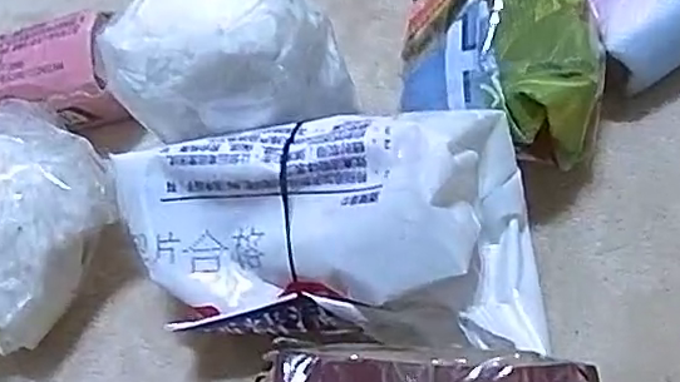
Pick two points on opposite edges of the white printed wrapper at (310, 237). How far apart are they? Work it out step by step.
Real size ≈ 7.6 cm
Edge pixels: (134, 246), (527, 227)
Size in pixels = √((527 − 134)² + (246 − 227)²) = 393 px
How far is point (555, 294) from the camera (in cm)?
14.9
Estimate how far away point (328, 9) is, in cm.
21.3
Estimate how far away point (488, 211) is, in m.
0.137
